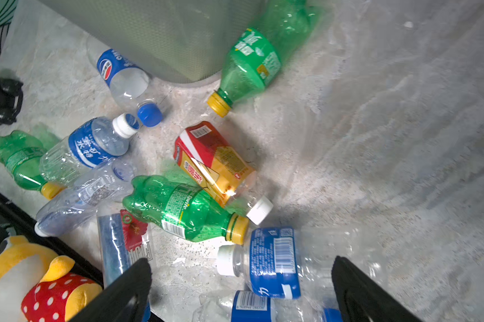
- Supposing the image were spun a quarter turn twice, would the green bottle @ 173,204 lie to the right or left of the white-capped blue bottle @ 98,141?
1) right
2) left
- 2)
- If someone pokes the right side of the white-capped blue bottle @ 98,141 from the camera's perspective, does it slide farther or closer with respect to the green bottle @ 173,204?
1) closer
2) farther
- 2)
